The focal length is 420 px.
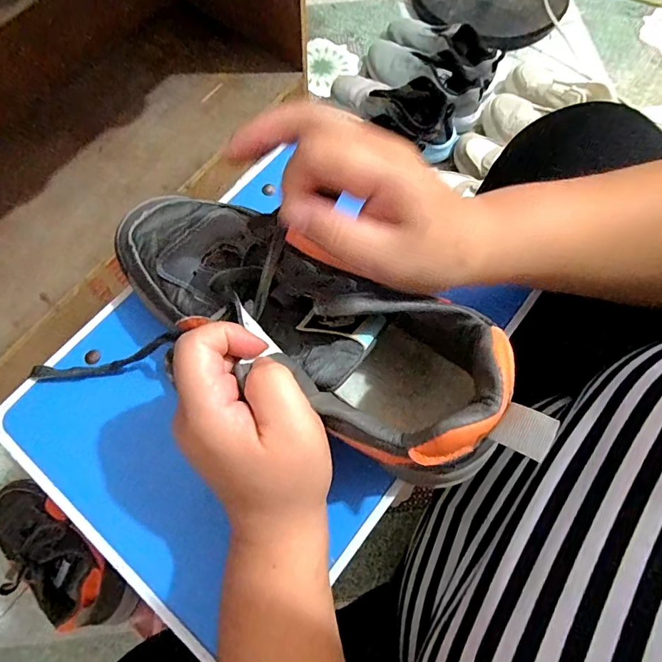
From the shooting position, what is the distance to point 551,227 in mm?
219

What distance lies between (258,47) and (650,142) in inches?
29.27

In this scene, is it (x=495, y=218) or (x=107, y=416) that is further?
(x=107, y=416)

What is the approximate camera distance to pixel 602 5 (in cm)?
103.2

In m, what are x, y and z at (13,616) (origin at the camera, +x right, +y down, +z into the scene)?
(-0.468, 0.421, 0.614)

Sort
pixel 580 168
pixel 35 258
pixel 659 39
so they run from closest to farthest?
pixel 580 168
pixel 35 258
pixel 659 39

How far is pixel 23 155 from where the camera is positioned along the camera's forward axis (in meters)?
0.800

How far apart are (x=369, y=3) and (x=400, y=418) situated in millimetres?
1168

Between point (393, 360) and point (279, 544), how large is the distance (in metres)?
0.131

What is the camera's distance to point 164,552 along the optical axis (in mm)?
256

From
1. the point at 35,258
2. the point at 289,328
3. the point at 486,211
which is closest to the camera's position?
the point at 486,211

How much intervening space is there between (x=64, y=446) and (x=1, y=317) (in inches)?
20.74

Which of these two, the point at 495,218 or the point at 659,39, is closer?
the point at 495,218

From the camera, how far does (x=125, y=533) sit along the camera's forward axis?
25.8 centimetres

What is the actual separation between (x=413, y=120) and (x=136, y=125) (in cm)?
52.5

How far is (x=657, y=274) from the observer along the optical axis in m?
0.245

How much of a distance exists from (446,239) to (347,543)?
0.189 meters

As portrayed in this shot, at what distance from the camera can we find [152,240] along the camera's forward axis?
0.270m

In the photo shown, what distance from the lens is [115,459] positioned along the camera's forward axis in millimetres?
275

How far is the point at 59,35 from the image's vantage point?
740 mm

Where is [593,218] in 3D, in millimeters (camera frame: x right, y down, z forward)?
(137, -59, 224)

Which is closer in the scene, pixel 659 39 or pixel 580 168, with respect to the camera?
pixel 580 168

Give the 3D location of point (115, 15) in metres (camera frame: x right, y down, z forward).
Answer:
(-0.392, -0.575, 0.752)
